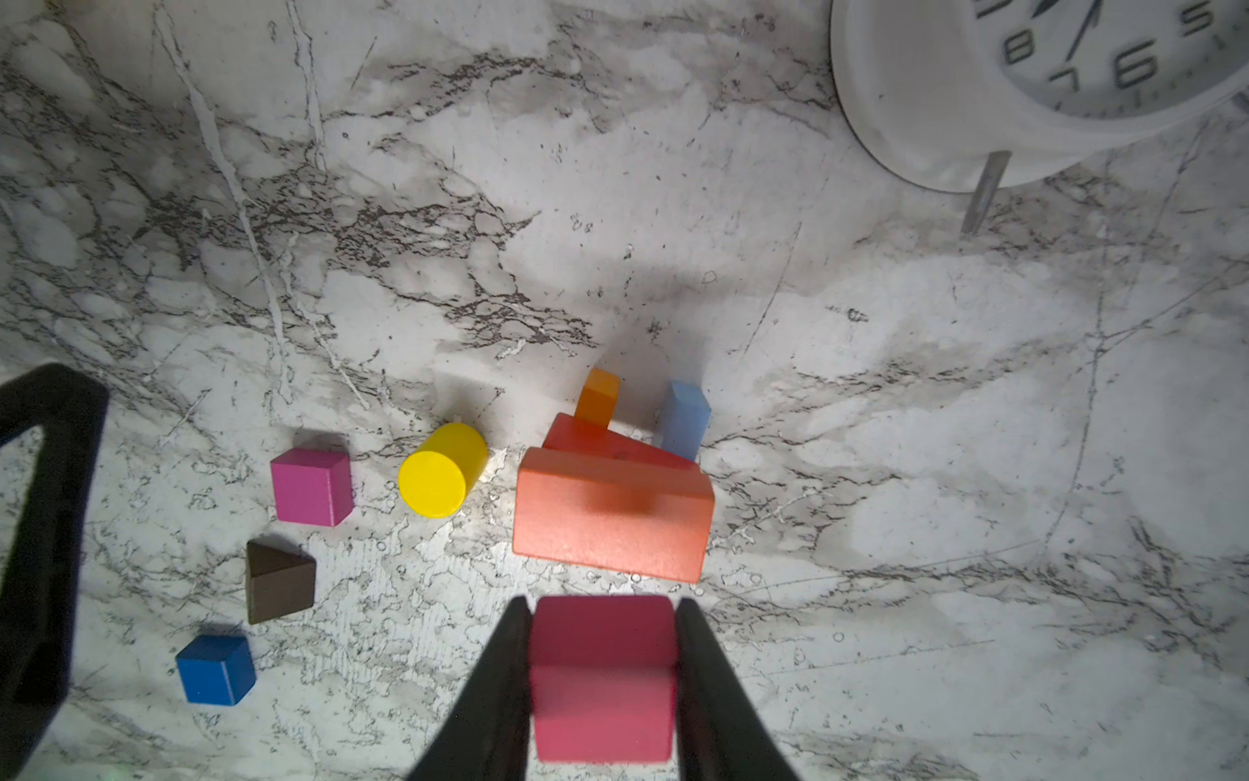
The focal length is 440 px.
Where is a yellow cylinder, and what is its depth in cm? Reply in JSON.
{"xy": [440, 473], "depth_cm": 18.3}
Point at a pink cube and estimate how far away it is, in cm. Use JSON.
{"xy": [309, 473], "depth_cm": 20.5}
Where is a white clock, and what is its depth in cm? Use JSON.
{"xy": [965, 79], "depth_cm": 12.0}
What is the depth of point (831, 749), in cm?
24.1
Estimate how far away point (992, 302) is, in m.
0.180
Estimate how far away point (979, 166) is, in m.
0.148
